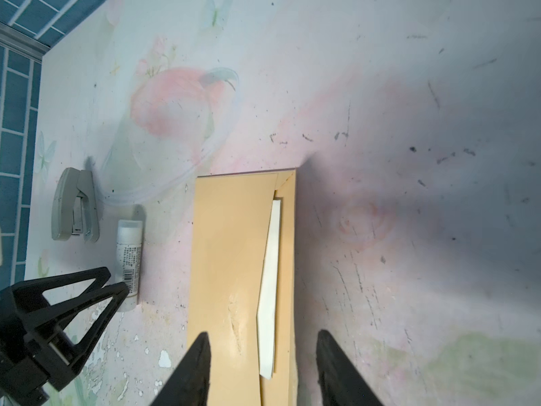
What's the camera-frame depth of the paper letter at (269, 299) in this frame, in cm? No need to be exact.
Approximately 18cm.
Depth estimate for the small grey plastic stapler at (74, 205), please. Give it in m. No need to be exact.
0.32m from the camera.
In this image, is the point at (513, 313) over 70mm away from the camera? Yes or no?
Yes
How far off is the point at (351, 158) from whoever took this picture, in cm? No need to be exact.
Close to 16cm.
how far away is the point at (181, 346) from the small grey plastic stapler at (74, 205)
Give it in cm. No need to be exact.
Somewhere around 25cm.
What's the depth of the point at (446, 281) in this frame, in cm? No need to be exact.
Roughly 13cm from the viewpoint.
